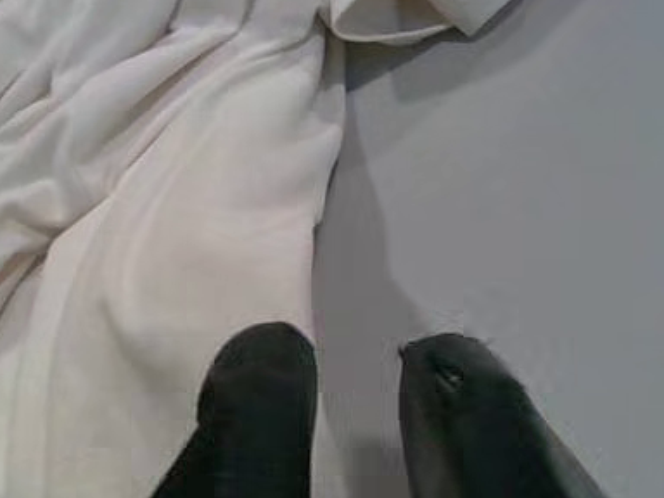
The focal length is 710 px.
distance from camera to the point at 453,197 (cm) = 19.0
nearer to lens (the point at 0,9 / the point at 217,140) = point at 217,140
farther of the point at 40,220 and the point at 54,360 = point at 40,220
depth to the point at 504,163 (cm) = 19.0
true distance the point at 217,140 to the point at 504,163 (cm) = 7.7
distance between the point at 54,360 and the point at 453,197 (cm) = 11.0
